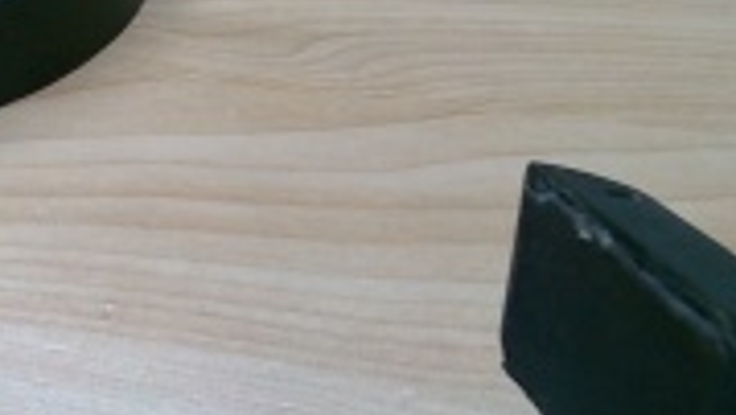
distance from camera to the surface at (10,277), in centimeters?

18.0 cm

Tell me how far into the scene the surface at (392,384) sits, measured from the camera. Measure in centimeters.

17.1 cm

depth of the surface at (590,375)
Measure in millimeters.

92 mm

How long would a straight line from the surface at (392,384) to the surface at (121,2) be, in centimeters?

13.5 cm

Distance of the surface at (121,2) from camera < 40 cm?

yes

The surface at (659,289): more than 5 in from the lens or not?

no

